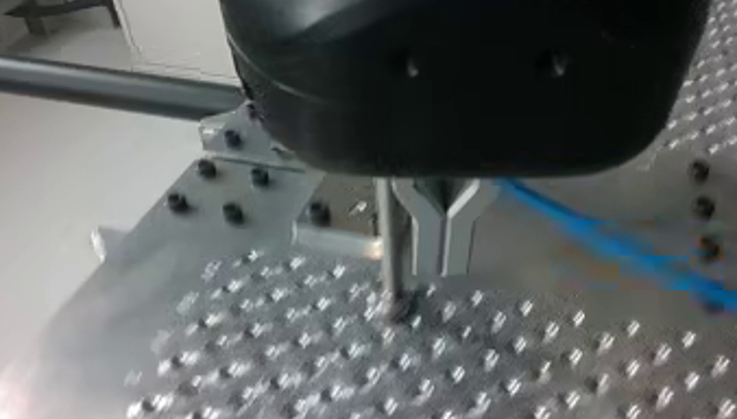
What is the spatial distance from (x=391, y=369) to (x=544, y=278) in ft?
0.26

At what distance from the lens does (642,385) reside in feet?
0.77

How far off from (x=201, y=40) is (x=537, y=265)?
1.61 metres

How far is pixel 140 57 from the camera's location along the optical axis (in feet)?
6.05

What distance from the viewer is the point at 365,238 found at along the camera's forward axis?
298mm

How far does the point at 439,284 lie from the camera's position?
279 mm

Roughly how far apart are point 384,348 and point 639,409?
3.69 inches

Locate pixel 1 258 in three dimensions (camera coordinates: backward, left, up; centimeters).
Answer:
(-133.4, 72.3, -9.7)

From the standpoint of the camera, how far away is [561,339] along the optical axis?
0.831 feet

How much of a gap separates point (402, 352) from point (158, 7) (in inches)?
65.68

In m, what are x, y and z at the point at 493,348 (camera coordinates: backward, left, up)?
(-0.252, -0.048, -0.053)

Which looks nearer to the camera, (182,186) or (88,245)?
(182,186)

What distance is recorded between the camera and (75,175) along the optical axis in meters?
1.52

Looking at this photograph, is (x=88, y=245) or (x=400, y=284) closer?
(x=400, y=284)

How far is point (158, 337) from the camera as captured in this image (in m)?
0.27

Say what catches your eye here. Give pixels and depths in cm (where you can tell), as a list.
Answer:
- thin post [391, 247]: 24.8 cm
- cable [666, 262]

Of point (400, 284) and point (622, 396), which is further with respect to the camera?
point (400, 284)

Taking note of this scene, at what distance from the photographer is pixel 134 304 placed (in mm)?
280
